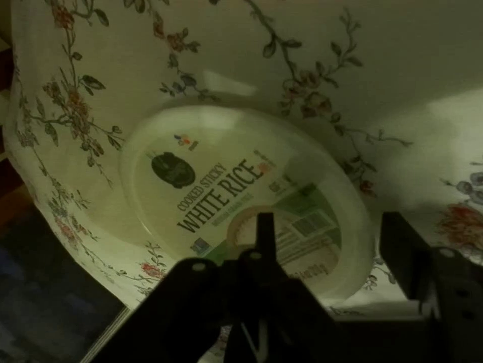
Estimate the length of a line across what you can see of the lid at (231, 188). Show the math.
Physical span ≈ 13.5 cm
Edge pixels: (120, 157), (372, 228)
Span in the image = sqrt((372 - 120)^2 + (228 - 157)^2) = 262 px
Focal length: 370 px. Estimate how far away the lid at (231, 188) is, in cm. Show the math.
Depth = focal length * physical span / span in the image = 370 * 13.5 / 262 = 19.1 cm
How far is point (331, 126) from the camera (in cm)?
15.5
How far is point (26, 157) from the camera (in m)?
0.308
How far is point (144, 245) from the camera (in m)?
0.285
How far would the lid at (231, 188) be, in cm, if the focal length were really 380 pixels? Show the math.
Depth = focal length * physical span / span in the image = 380 * 13.5 / 262 = 19.6 cm
